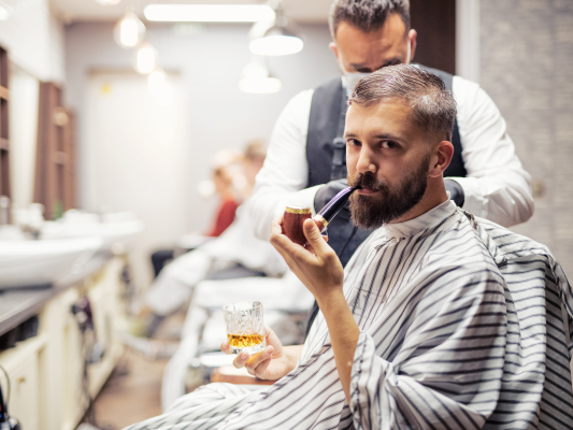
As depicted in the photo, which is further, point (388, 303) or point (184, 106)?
point (184, 106)

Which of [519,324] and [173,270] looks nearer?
[519,324]

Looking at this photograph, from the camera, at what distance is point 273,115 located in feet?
18.5

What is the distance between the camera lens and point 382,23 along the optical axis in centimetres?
125

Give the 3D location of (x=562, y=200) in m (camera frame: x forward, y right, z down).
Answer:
(2.61, 1.39, -0.07)

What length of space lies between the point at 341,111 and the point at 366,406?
0.92 metres

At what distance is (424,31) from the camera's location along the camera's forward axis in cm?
240

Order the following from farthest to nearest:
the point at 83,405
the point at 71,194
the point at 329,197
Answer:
1. the point at 71,194
2. the point at 83,405
3. the point at 329,197

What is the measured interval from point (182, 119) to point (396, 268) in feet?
16.3

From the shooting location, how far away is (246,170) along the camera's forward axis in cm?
378

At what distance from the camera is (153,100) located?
5.62 m

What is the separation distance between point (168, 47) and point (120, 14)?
57 cm

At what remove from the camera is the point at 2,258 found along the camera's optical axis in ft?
5.64

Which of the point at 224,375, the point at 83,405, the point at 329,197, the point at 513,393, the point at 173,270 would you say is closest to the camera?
the point at 513,393

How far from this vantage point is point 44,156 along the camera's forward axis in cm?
395

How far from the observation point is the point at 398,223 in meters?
1.01

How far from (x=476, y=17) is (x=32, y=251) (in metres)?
2.25

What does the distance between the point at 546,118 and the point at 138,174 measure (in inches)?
167

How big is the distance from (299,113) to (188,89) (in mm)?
4284

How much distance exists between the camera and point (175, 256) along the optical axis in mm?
4820

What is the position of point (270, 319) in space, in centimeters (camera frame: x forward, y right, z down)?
(246, -8, 50)

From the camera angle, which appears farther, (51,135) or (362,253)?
(51,135)

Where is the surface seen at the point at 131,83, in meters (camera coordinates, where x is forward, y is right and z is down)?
(5.59, -1.71, -1.45)
